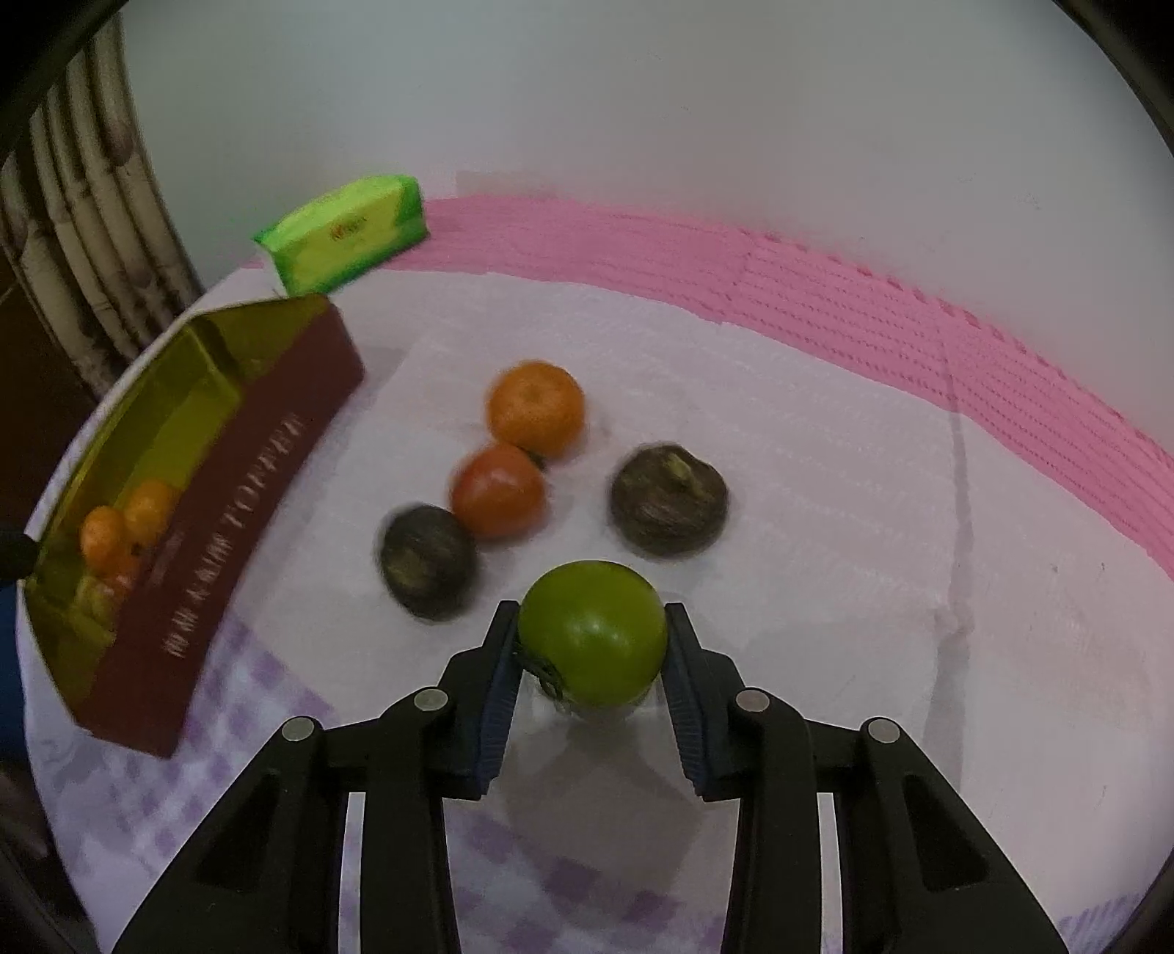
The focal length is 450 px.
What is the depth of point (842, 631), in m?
0.134
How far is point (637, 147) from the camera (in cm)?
28.2
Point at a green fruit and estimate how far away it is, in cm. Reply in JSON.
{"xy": [593, 624], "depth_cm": 9.4}
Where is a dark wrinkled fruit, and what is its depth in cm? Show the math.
Pixel: (670, 501)
Edges: (618, 471), (718, 534)
Apparent span = √((718 − 618)² + (534 − 471)²) = 118 px
True span ≈ 3.9 cm
Depth = focal length × true span / apparent span = 450 × 3.9 / 118 = 14.9 cm
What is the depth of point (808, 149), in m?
0.225
